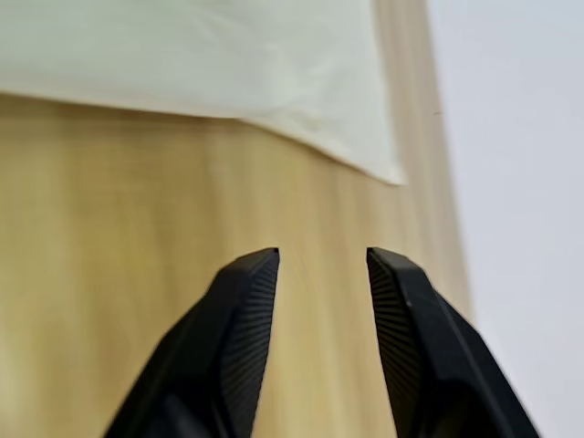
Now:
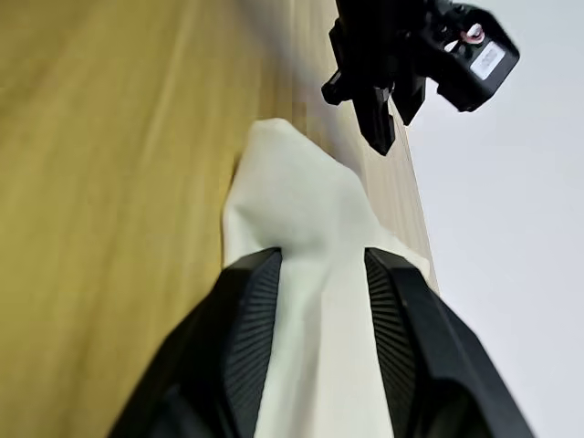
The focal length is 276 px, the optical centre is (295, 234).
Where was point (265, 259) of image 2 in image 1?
on the gripper
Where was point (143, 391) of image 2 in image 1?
on the gripper
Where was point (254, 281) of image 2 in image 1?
on the gripper
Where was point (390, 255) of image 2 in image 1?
on the gripper
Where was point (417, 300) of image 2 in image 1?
on the gripper
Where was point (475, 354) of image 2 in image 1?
on the gripper
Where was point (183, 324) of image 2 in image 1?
on the gripper
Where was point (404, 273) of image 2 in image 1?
on the gripper
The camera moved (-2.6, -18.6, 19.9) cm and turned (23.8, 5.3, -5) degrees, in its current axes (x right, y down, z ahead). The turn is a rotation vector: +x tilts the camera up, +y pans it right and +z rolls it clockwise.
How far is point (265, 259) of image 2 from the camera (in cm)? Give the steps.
Same point in image 1: it moves with the camera, so can't triangulate
Estimated depth ≈ 8.0 cm
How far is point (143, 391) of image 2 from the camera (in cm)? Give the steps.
Same point in image 1: it moves with the camera, so can't triangulate
Estimated depth ≈ 5.1 cm
